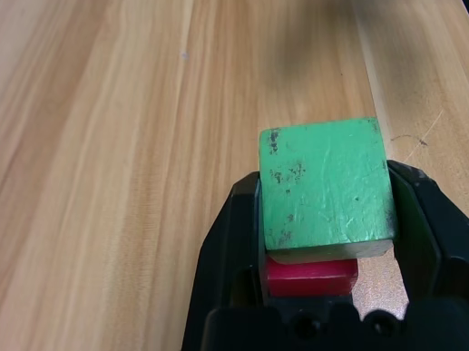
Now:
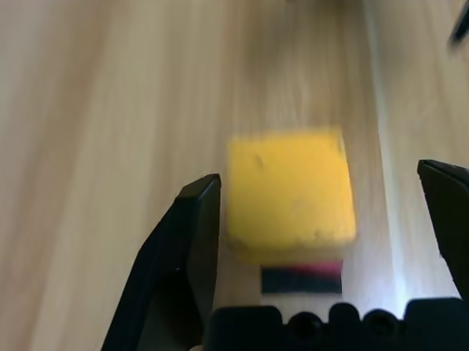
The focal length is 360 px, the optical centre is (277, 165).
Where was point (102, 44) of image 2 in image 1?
[82, 67]
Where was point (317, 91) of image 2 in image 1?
[313, 105]
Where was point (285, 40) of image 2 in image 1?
[277, 57]
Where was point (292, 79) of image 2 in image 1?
[286, 94]
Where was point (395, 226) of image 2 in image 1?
hidden
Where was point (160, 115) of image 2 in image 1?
[141, 135]
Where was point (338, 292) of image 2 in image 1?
hidden
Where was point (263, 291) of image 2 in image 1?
hidden
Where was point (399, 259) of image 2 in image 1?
hidden
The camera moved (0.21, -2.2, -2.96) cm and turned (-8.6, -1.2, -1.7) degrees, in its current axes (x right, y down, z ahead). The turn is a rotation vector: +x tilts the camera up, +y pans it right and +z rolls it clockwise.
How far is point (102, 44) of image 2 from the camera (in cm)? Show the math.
Match in image 1: (82, 67)
Lens distortion: small
Without the rotation = (82, 67) rotated by (8.6, 1.2, 1.7) degrees = (85, 1)
Parallax in y = 1 - 44 = -43 px
Pixels from centre = 1 - 165 = -164 px
Depth = (focal length · move down - pixels from centre · move ahead) / parallax = (360 · (-2.2) - (-164) · (-2.96)) / (-43) = (-792 - 485.44) / (-43) = -1277.44 / (-43) = 29.7 cm
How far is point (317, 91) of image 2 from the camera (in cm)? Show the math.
Match in image 1: (313, 105)
Lens distortion: small
Without the rotation = (313, 105) rotated by (8.6, 1.2, 1.7) degrees = (325, 49)
Parallax in y = 49 - 91 = -42 px
Pixels from centre = 49 - 165 = -116 px
Depth = (focal length · move down - pixels from centre · move ahead) / parallax = (360 · (-2.2) - (-116) · (-2.96)) / (-42) = (-792 - 343.36) / (-42) = -1135.36 / (-42) = 27.0 cm
